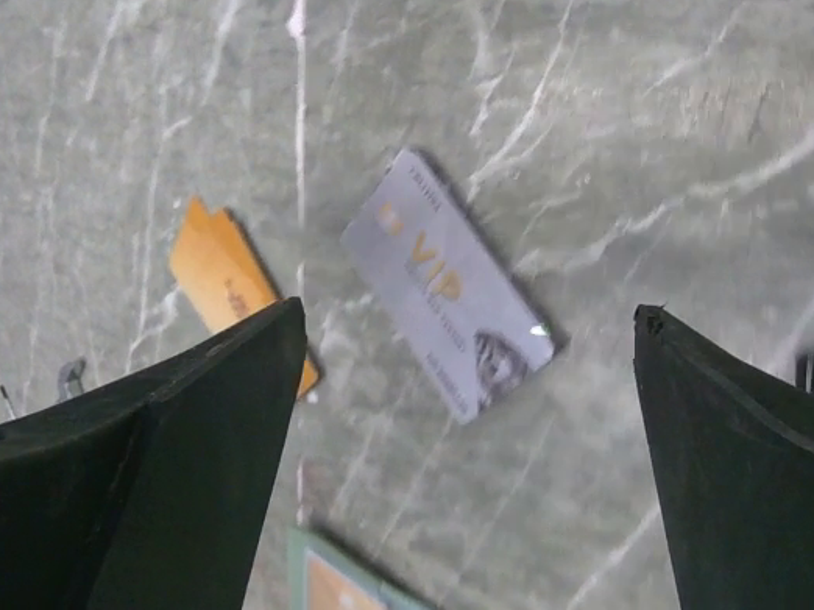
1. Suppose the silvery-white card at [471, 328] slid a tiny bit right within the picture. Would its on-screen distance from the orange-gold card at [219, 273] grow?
yes
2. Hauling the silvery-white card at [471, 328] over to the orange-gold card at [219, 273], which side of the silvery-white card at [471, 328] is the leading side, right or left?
left
